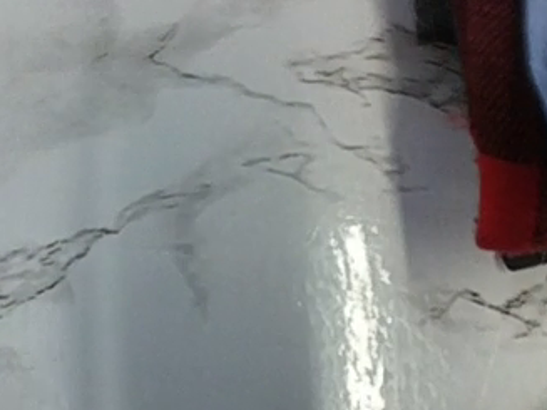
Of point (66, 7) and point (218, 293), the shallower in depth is point (218, 293).
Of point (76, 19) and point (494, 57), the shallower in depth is point (494, 57).
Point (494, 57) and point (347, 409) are 6.7 cm apart.
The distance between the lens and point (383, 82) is 11.9 cm.
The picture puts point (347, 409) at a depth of 10.1 cm.
